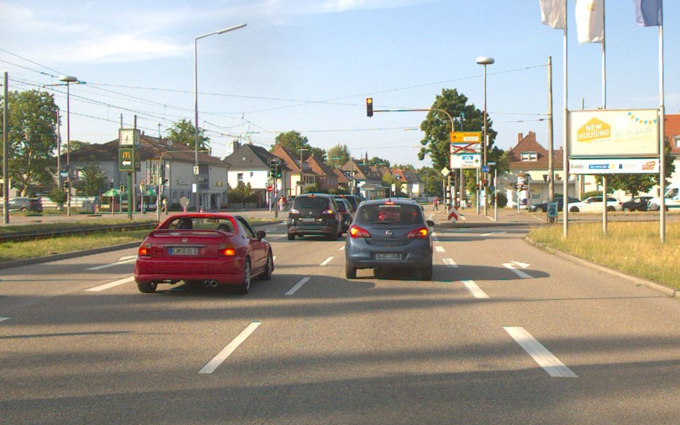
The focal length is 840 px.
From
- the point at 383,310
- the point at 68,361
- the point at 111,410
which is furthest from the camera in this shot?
the point at 383,310

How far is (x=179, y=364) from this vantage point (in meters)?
7.86

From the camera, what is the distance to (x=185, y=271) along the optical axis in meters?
12.5

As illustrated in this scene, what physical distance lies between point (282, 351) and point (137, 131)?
46338 mm

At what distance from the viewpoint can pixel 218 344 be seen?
889 centimetres

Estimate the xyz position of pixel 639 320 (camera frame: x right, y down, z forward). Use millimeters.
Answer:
(3953, 1358, 10924)

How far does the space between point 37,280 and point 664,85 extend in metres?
21.5

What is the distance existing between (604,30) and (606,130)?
4.73m

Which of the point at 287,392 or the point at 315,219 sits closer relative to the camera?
the point at 287,392

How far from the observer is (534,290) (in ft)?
46.9

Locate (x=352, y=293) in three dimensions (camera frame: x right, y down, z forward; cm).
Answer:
(19, 125, 1373)

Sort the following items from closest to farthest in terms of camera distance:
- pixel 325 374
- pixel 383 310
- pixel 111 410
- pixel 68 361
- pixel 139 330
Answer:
pixel 111 410, pixel 325 374, pixel 68 361, pixel 139 330, pixel 383 310

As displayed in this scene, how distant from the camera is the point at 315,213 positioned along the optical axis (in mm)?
30284

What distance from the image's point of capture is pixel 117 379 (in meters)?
7.21

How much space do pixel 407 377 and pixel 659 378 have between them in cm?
224

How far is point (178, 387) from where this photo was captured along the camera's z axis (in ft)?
22.8

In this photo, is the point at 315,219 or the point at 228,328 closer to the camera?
the point at 228,328

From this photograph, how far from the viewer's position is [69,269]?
17873mm

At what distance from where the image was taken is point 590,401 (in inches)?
254

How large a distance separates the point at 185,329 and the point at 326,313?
2.19 m

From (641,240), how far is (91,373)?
937 inches

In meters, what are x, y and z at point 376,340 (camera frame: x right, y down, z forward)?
(0.40, 1.34, 9.25)

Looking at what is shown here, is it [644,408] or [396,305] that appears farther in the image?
[396,305]
